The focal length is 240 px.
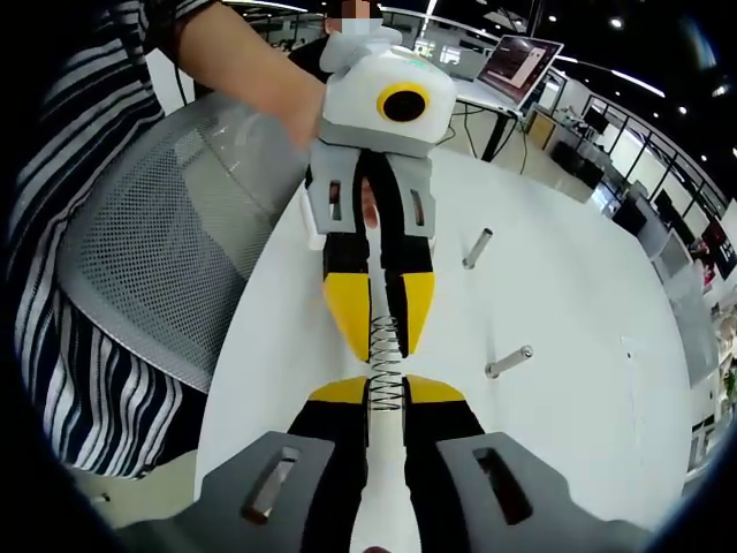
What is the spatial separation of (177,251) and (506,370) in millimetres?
325

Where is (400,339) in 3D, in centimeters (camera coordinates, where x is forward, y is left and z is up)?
(13.3, -1.3, -3.7)

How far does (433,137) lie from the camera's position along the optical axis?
130mm

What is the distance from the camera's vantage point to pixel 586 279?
12.56 inches

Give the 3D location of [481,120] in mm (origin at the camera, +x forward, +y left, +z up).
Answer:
(3305, -1801, 2624)

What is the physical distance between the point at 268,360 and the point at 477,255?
0.244 meters

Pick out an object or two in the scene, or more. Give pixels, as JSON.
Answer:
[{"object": "mesh chair", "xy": [173, 230]}, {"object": "spring", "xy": [386, 357]}]

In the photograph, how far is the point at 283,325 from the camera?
208 millimetres

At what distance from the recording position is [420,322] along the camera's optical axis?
0.133m

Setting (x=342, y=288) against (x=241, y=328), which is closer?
(x=342, y=288)

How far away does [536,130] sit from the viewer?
3387 millimetres

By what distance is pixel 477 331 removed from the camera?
9.16 inches

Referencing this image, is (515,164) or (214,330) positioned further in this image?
(515,164)

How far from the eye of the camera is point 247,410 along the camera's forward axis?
156 mm

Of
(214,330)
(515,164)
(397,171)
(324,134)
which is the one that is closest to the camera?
(324,134)

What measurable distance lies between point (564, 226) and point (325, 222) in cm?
53.0

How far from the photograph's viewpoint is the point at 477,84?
56.8 centimetres

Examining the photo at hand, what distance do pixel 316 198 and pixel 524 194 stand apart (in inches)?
19.99
